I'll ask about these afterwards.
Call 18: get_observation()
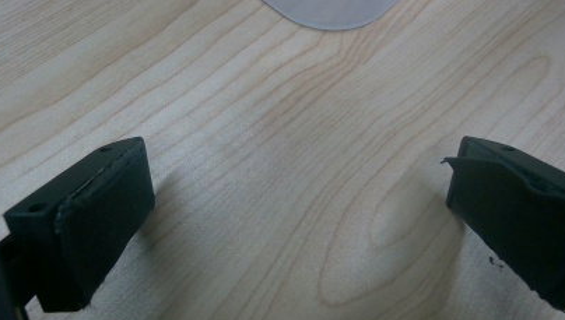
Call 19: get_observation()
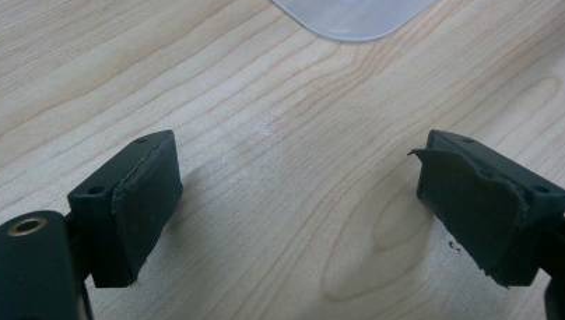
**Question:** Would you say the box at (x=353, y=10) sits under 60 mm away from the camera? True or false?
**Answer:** false

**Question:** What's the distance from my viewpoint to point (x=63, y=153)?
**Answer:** It's roughly 108 mm from the lens.

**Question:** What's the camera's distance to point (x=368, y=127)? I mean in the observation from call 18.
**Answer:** That's 110 mm.

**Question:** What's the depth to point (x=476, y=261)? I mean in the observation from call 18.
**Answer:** Maybe 94 mm.

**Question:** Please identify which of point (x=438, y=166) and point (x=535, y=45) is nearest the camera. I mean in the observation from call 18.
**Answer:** The closer one is point (x=438, y=166).

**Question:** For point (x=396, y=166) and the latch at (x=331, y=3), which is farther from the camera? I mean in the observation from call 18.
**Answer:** The latch at (x=331, y=3) lies farther out.

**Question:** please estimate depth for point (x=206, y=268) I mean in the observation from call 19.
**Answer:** Around 95 mm.

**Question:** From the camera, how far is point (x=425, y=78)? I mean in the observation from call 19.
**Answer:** The depth is 125 mm.

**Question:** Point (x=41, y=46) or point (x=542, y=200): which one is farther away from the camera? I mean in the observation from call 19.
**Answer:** That would be point (x=41, y=46).

